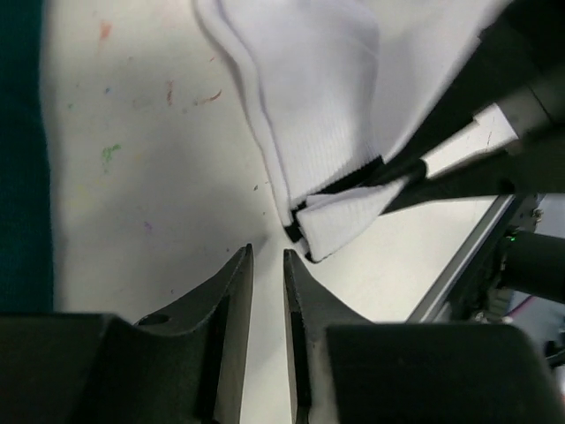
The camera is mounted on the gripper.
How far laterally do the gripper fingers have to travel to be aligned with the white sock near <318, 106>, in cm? Best guess: 2.3 cm to the right.
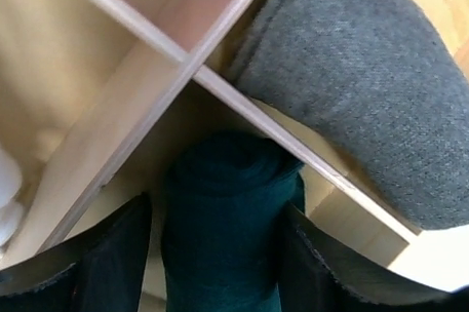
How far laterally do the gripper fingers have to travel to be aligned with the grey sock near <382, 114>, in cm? Best guess: 5.3 cm to the right.
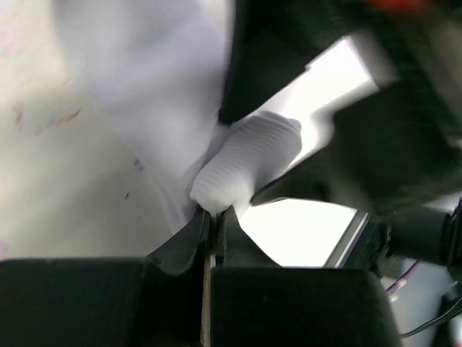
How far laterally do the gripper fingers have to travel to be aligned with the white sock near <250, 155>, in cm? Best guess: 1.6 cm to the right.
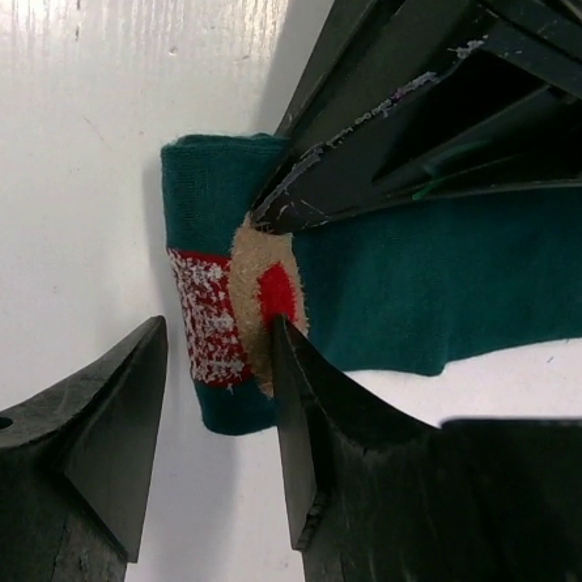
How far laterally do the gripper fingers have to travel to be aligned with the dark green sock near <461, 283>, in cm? Best guess: 8.4 cm to the right.
